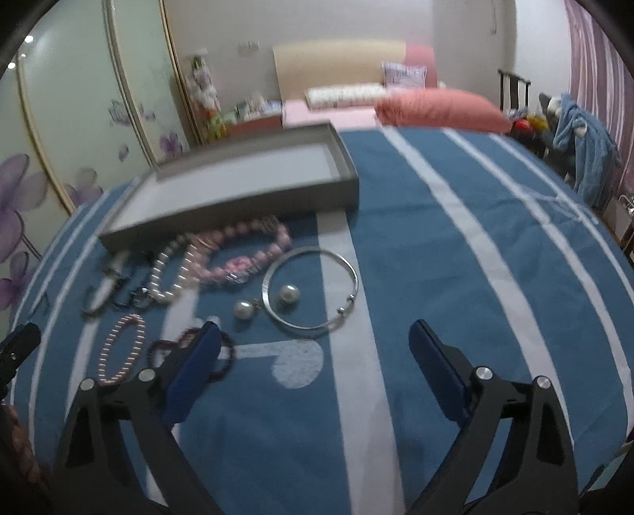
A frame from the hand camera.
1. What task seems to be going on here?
Sorting jewelry into a tray
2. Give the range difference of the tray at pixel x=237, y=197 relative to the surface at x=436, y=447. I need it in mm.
120 millimeters
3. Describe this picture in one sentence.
An open gripper is over a blue and white striped cloth with bracelets, two pearl-like balls and a shallow grey tray on it, in a bedroom with a pink and cream headboard behind.
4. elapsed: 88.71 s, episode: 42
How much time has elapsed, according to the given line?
88.71 s
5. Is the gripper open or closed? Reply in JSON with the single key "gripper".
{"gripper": "open"}
